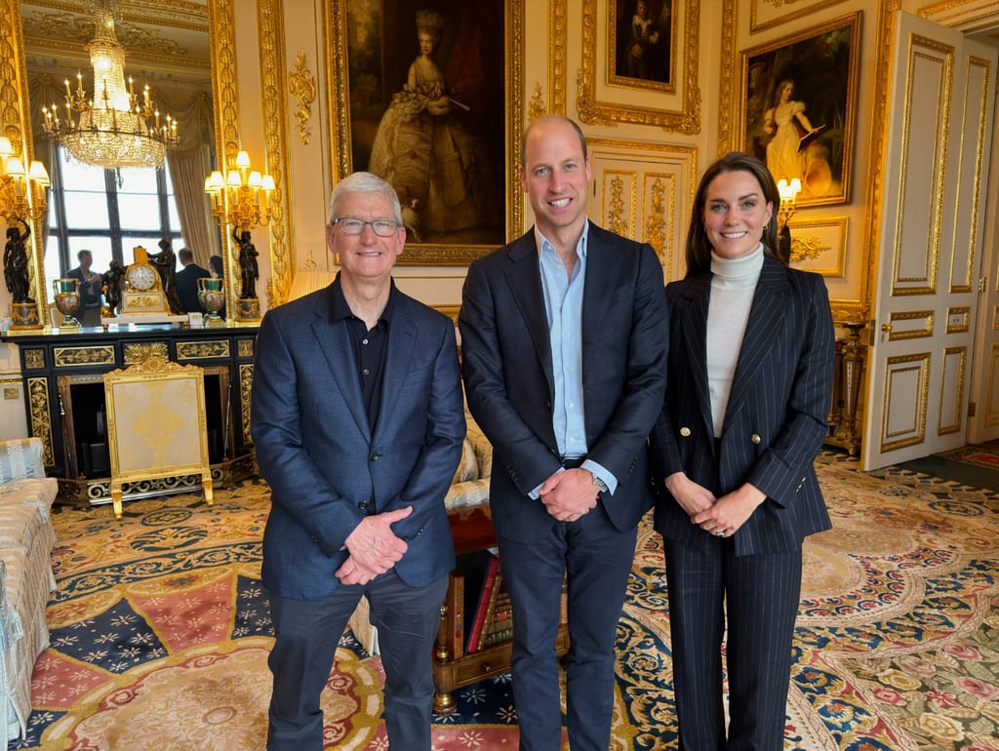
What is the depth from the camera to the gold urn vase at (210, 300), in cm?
490.6
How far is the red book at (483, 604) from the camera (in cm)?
228.7
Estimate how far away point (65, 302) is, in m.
4.47
